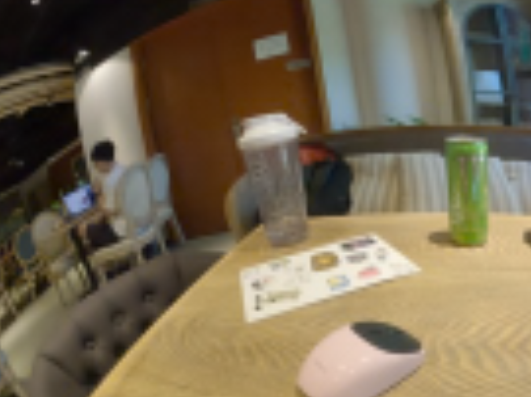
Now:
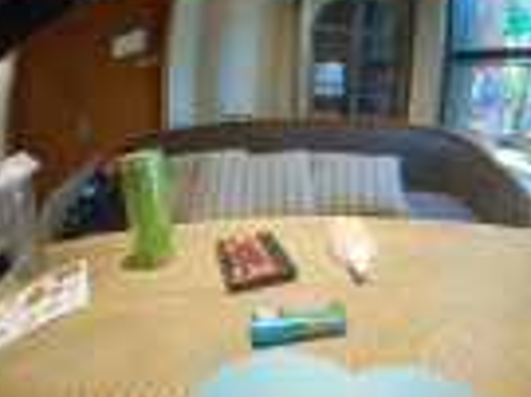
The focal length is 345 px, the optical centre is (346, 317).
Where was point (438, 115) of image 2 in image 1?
out of view
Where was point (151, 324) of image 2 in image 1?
[517, 292]
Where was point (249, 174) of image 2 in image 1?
hidden
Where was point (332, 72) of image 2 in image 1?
[489, 80]
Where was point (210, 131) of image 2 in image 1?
[401, 133]
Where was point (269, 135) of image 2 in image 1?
hidden
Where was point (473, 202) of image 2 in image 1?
out of view
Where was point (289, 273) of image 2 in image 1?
out of view
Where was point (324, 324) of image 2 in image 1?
out of view
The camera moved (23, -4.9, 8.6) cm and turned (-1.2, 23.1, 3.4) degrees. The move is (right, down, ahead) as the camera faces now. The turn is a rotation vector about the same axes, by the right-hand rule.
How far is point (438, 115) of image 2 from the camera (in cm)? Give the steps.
Same point in image 1: out of view, so can't triangulate
Depth ≈ 192.5 cm
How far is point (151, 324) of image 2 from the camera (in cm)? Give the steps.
Same point in image 1: (517, 292)
Lens distortion: too large to triangulate
Depth ≈ 30.4 cm
